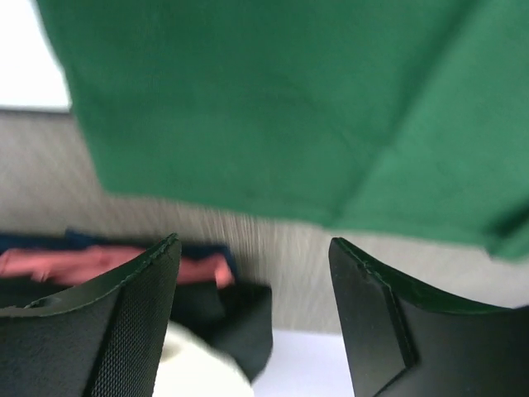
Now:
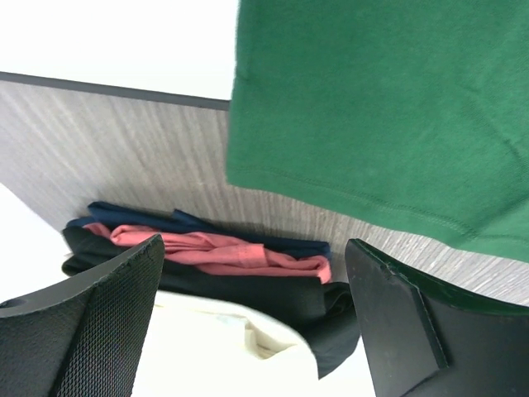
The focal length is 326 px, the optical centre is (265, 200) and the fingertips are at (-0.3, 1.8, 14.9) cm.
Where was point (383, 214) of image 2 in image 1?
[261, 207]
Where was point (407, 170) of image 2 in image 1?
[263, 162]
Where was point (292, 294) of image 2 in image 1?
[192, 297]
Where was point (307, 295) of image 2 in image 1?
[204, 297]
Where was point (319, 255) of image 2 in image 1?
[216, 257]
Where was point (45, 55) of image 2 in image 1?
out of view
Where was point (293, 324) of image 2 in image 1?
[192, 327]
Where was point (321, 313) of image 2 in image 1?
[220, 314]
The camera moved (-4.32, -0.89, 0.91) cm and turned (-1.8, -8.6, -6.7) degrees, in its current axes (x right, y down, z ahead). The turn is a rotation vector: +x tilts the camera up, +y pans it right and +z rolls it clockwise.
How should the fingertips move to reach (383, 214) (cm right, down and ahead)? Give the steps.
Same point in image 1: (261, 207)
Lens distortion: small
Without the rotation = (261, 207) rotated by (1.8, 8.6, 6.7) degrees = (310, 199)
Disparity in x = 310 - 383 = -73 px
Pixels from centre = 310 - 265 = 45 px
Depth = (focal length * move right - pixels from centre * move ahead) / disparity = (326 * (-4.32) - 45 * 0.91) / (-73) = (-1408.32 - 40.95) / (-73) = -1449.27 / (-73) = 19.9 cm
Right of the camera = (x - centre x) * depth / focal length = (383 - 265) * 19.9 / 326 = 7.2 cm
Down from the camera = (y - centre y) * depth / focal length = (214 - 200) * 19.9 / 326 = 0.9 cm
From the fingertips = (right, down, depth) - fingertips = (7.2, 0.9, 19.9) - (-0.3, 1.8, 14.9) = (7.5, -0.9, 5.0) cm
Between the fingers? no
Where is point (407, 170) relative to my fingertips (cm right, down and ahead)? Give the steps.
Same point in image 1: (263, 162)
Lens distortion: small
Without the rotation = (263, 162) rotated by (1.8, 8.6, 6.7) degrees = (317, 154)
Disparity in x = 317 - 407 = -90 px
Pixels from centre = 317 - 265 = 52 px
Depth = (focal length * move right - pixels from centre * move ahead) / disparity = (326 * (-4.32) - 52 * 0.91) / (-90) = (-1408.32 - 47.32) / (-90) = -1455.64 / (-90) = 16.2 cm
Right of the camera = (x - centre x) * depth / focal length = (407 - 265) * 16.2 / 326 = 7.1 cm
Down from the camera = (y - centre y) * depth / focal length = (170 - 200) * 16.2 / 326 = -1.5 cm
From the fingertips = (right, down, depth) - fingertips = (7.1, -1.5, 16.2) - (-0.3, 1.8, 14.9) = (7.4, -3.3, 1.3) cm
Between the fingers? no
